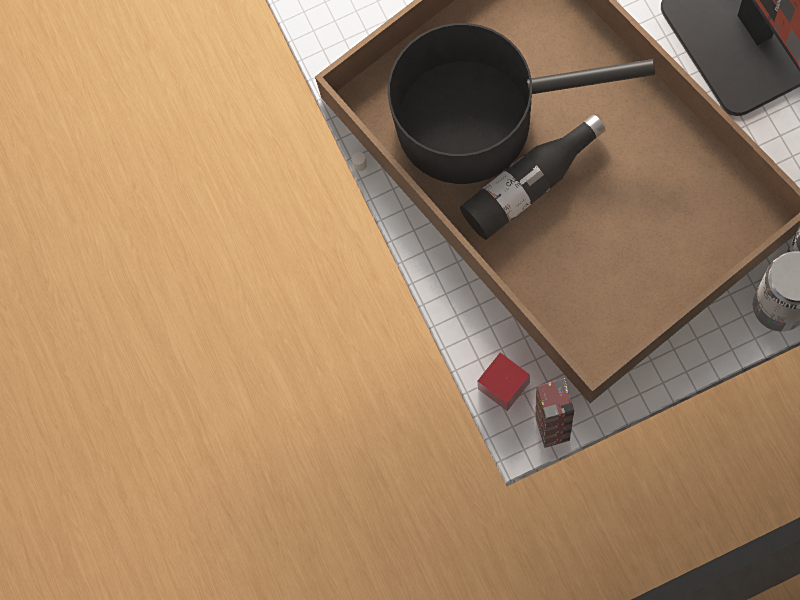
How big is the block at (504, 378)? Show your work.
Real span ≈ 5.8 cm
Edges: (490, 398), (516, 364)
Apparent span = sqrt((516 - 490)^2 + (398 - 364)^2) = 43 px
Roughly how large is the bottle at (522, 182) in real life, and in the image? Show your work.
Real span ≈ 23.8 cm
Edges: (470, 225), (600, 121)
Apparent span = sqrt((600 - 470)^2 + (225 - 121)^2) = 166 px
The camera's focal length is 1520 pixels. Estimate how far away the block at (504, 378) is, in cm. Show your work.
Distance from the camera = focal length * real span / apparent span = 1520 * 5.8 / 43 = 205.0 cm
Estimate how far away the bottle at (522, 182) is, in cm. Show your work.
Distance from the camera = focal length * real span / apparent span = 1520 * 23.8 / 166 = 217.9 cm
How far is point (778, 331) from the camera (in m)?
2.08
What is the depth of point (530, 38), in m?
2.24
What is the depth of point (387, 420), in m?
3.04
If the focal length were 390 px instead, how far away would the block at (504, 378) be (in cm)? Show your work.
Distance from the camera = focal length * real span / apparent span = 390 * 5.8 / 43 = 52.6 cm
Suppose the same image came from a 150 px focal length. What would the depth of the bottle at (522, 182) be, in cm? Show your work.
Distance from the camera = focal length * real span / apparent span = 150 * 23.8 / 166 = 21.5 cm
